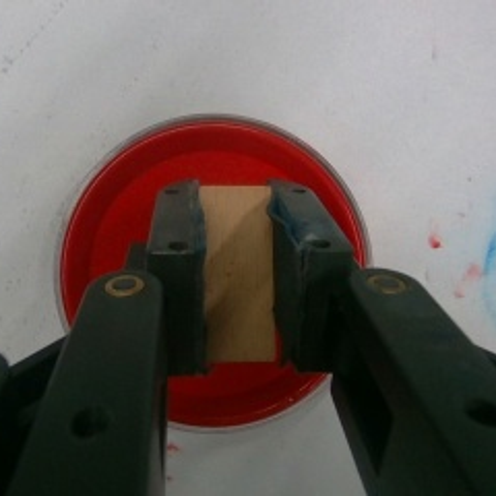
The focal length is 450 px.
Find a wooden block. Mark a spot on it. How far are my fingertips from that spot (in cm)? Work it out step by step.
Where the fingertips would meet: at (228, 228), depth: about 10.8 cm
Wooden block: at (240, 325), depth: about 10.2 cm
Forward = object depth - fingertip depth = 10.2 - 10.8 = -0.6 cm
Right of the fingertips: about 0.2 cm
Down from the fingertips: about 2.2 cm
Total distance = sqrt(forward^2 + right^2 + down^2) = sqrt((-0.6)^2 + 0.2^2 + 2.2^2) = 2.3 cm
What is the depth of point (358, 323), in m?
0.074
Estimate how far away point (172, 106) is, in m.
0.127
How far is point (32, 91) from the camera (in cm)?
12.9
